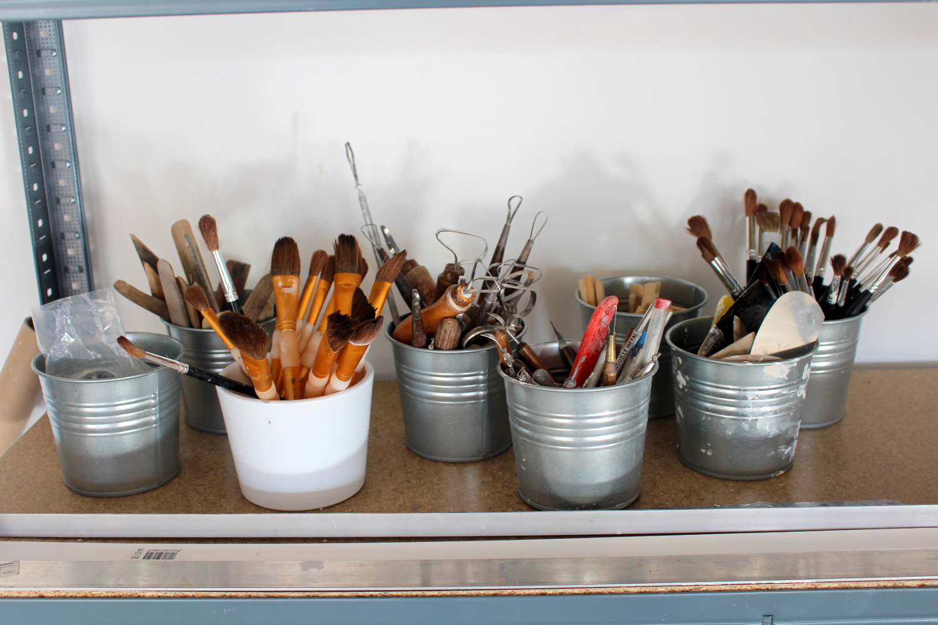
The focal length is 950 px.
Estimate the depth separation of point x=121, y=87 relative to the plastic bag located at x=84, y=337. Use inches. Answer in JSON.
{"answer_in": 5.4}
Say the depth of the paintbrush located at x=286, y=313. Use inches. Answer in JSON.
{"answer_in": 33.9}
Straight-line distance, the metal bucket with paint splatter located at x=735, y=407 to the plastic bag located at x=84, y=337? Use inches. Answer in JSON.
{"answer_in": 23.6}
